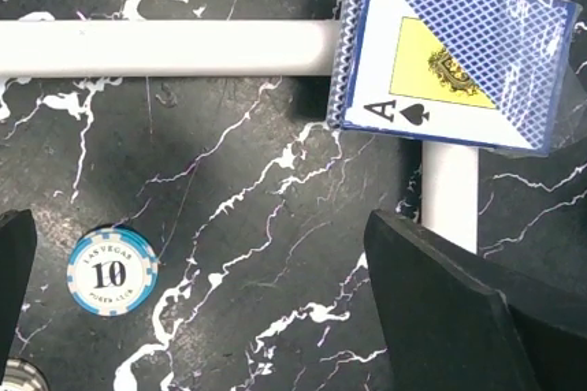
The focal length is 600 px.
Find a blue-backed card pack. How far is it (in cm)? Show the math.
Location: (453, 47)
Endpoints: (338, 45), (562, 74)
Apparent size = √((562 - 338)² + (74 - 45)²) = 226 px
Physical size ≈ 9.1 cm
Distance from the camera = focal length × physical size / apparent size = 600 × 9.1 / 226 = 24.2 cm
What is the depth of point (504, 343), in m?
0.081
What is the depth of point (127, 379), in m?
0.296
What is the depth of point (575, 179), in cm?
30.8
